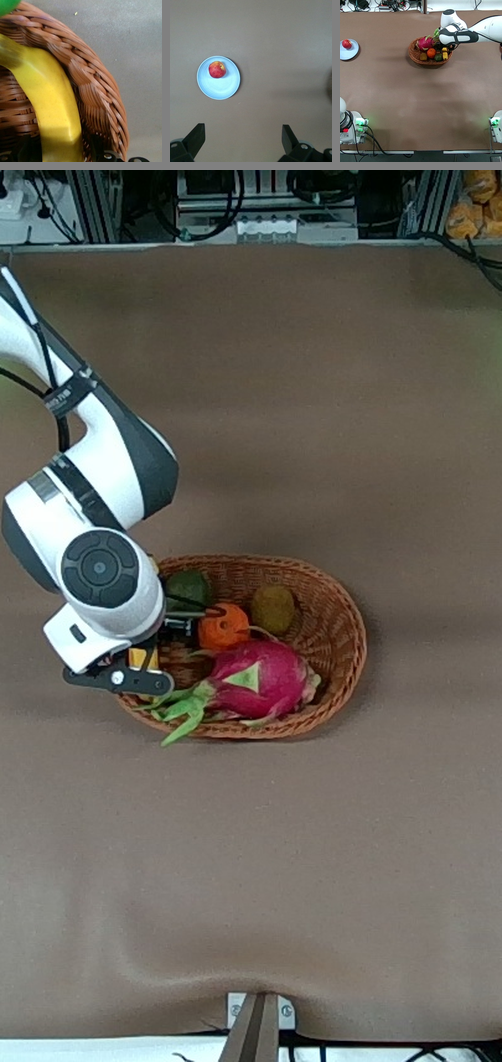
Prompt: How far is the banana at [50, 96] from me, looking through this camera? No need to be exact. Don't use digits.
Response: one hundred eighteen millimetres

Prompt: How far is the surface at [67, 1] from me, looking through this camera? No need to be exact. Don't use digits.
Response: one hundred sixty-one millimetres

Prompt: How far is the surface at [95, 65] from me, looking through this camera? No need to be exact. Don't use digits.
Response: one hundred thirteen millimetres

